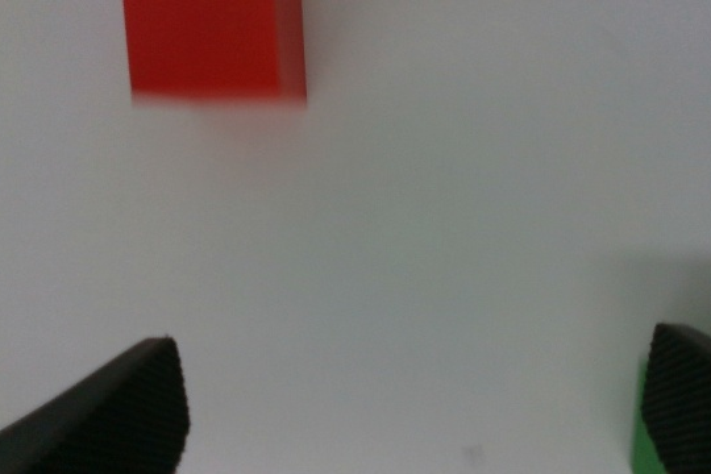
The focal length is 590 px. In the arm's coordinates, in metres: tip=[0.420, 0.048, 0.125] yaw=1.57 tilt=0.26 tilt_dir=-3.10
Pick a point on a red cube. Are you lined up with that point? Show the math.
Red cube: pixel (213, 48)
Going straight down, the gripper lands at: (411, 285)
Gap right in the picture ≈ -0.063 m
Gap up in the picture ≈ 0.087 m
Picture right, in the arm's axes = (cos(yaw), sin(yaw)) = (cos(1.57), sin(1.57)) = (0.001, 1.000)
Picture up, in the arm's axes = (-sin(yaw), cos(yaw)) = (-1.000, 0.001)
Move = gap right · picture right + gap up · picture up = -0.063 · (0.001, 1.000) + 0.087 · (-1.000, 0.001) = (-0.087, -0.063) m
Target = tip + move = (0.420, 0.048) + (-0.087, -0.063) = (0.333, -0.015) m
Length of the move = √((-0.087)² + (-0.063)²) = 0.107 m
Lined up (within 0.02 m)? 0.107 ≥ 0.02, so no
